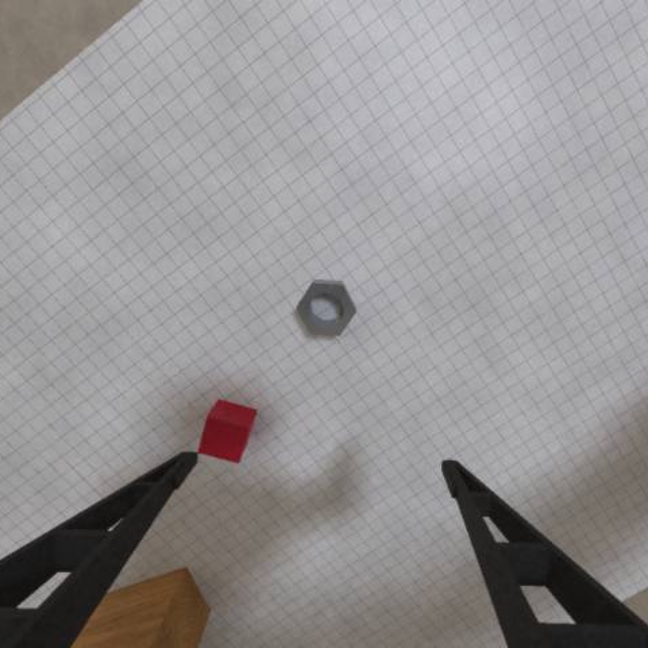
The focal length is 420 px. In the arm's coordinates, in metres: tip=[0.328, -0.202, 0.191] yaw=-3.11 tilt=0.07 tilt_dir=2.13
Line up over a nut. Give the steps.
Nut: pixel (320, 323)
Spot straight below the gripper: (330, 349)
Error right in the picture: about -0.006 m
Error up in the picture: about 0.021 m
Picture right, in the arm's axes = (cos(yaw), sin(yaw)) = (cos(-3.11), sin(-3.11)) = (-1.000, -0.032)
Picture up, in the arm's axes = (-sin(yaw), cos(yaw)) = (0.032, -1.000)
Move = error right * picture right + error up * picture up = -0.006 * (-1.000, -0.032) + 0.021 * (0.032, -1.000) = (0.007, -0.021) m
New position = tip + move = (0.328, -0.202) + (0.007, -0.021) = (0.335, -0.223) m
Length of the move = sqrt(0.007^2 + (-0.021)^2) = 0.022 m
Lined up before the move (within 0.02 m)? 0.022 >= 0.02, so no
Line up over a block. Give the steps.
Block: pixel (227, 431)
Spot straight below the gripper: (330, 349)
Error right in the picture: about -0.062 m
Error up in the picture: about -0.046 m
Picture right, in the arm's axes = (cos(yaw), sin(yaw)) = (cos(-3.11), sin(-3.11)) = (-1.000, -0.032)
Picture up, in the arm's axes = (-sin(yaw), cos(yaw)) = (0.032, -1.000)
Move = error right * picture right + error up * picture up = -0.062 * (-1.000, -0.032) + (-0.046) * (0.032, -1.000) = (0.061, 0.048) m
New position = tip + move = (0.328, -0.202) + (0.061, 0.048) = (0.389, -0.154) m
Length of the move = sqrt(0.061^2 + 0.048^2) = 0.078 m
Lined up before the move (within 0.02 m)? 0.078 >= 0.02, so no
